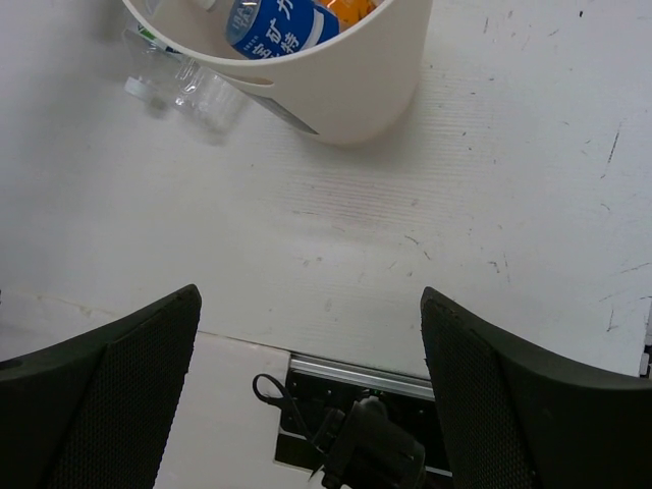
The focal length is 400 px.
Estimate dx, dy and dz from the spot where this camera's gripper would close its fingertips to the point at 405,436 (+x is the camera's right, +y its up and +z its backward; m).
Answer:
(0.069, -0.130, -0.164)

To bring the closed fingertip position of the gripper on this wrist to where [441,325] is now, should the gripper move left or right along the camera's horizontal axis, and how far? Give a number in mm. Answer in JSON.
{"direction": "right", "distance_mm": 41}

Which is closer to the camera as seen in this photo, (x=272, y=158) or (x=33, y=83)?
(x=272, y=158)

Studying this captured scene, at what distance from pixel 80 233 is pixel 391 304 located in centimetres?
40.4

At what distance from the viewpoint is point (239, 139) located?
461mm

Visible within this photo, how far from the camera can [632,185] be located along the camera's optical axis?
37.7 cm

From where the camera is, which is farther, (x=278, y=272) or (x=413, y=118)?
(x=278, y=272)

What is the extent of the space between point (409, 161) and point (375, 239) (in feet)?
0.29

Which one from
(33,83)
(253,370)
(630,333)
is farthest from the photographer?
(33,83)

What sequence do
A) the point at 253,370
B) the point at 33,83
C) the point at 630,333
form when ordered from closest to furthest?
the point at 630,333 → the point at 253,370 → the point at 33,83

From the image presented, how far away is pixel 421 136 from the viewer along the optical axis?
0.42 metres

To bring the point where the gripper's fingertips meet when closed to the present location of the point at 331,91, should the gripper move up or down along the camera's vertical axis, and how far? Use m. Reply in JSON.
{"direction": "up", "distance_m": 0.116}

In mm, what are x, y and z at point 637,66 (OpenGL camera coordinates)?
(295, 174, -374)

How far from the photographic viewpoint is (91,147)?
0.50 meters

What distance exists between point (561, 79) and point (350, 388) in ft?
1.25

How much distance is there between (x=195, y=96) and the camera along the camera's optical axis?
471mm

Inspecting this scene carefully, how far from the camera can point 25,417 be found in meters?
0.06

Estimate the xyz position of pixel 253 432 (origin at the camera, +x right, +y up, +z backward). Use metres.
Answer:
(-0.085, -0.212, -0.464)

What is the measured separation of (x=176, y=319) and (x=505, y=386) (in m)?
0.10

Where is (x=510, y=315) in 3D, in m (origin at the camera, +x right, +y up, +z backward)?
(0.188, -0.066, -0.403)

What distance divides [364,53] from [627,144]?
313mm

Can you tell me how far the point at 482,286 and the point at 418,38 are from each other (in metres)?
0.25

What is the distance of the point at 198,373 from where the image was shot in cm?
47.7

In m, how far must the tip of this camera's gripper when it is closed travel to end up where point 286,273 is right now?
0.31

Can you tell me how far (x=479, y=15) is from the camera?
0.40 metres

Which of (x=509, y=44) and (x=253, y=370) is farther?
(x=253, y=370)

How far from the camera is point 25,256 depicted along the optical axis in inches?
20.90
